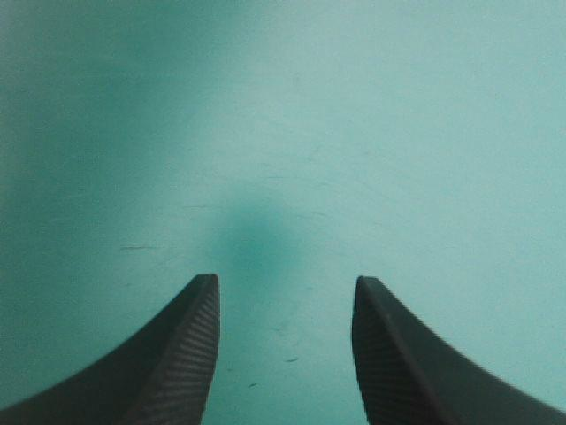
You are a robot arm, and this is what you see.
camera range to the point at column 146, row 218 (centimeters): 30.3
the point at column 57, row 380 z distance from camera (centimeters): 29.5
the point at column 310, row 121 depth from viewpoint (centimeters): 31.5
